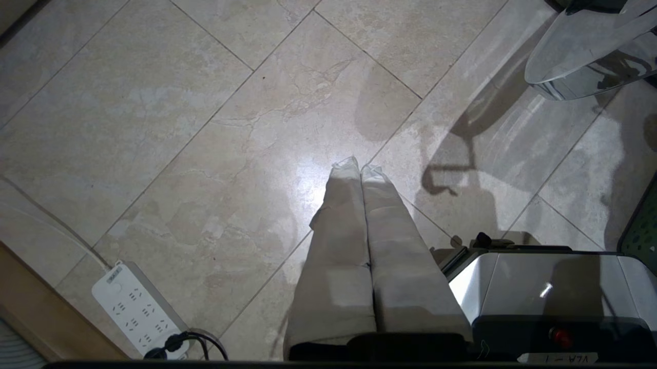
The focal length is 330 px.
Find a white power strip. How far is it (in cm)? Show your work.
Pixel: (136, 309)
Endpoints: (108, 272), (165, 341)
Apparent size = sqrt((165 - 108)^2 + (341 - 272)^2) = 89 px
Physical size: about 19.1 cm
Distance from the camera = focal length * physical size / apparent size = 330 * 19.1 / 89 = 70.8 cm
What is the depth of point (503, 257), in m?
0.48
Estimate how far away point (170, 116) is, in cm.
75.0
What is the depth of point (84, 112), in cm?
74.6
